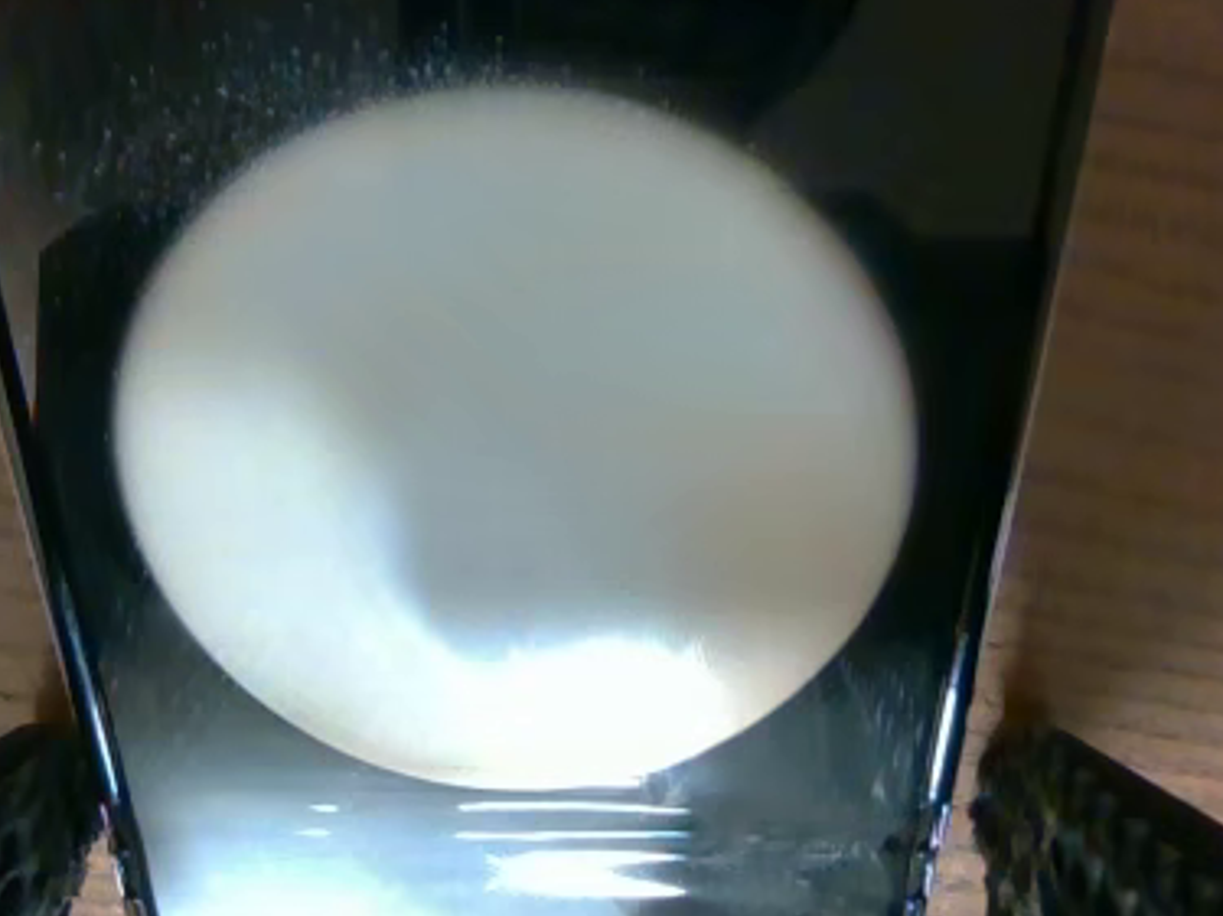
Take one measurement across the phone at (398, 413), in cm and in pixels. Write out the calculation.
Physical span ≈ 7.1 cm
Edge pixels: (1, 413), (1025, 413)
Span in pixels = 1025 - 1 = 1024 px
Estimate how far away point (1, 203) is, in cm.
6.6
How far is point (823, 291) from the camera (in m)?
0.068
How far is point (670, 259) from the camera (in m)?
0.066
